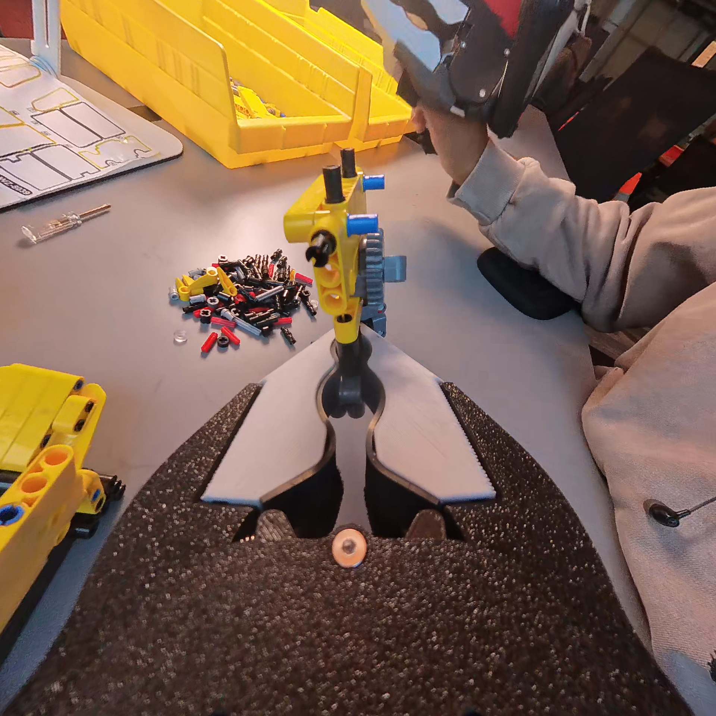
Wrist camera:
How much distance separates the camera from the spot at pixel 298,173? -> 0.383 metres.
Can you tell me whether the spot at pixel 672,257 or the spot at pixel 235,693 is closer to the camera? -> The spot at pixel 235,693.
Of the spot at pixel 209,282 and the spot at pixel 656,306, which one is farther from the camera? -> The spot at pixel 656,306.
What's the distance between the spot at pixel 235,693 and the spot at pixel 672,257? -> 0.476 metres.
Depth estimate for the spot at pixel 706,210, please. -> 0.305 metres.
the depth at the spot at pixel 124,73? -> 0.332 metres.
Using depth, how far is the spot at pixel 656,306 from the spot at pixel 124,73? -> 0.657 metres.
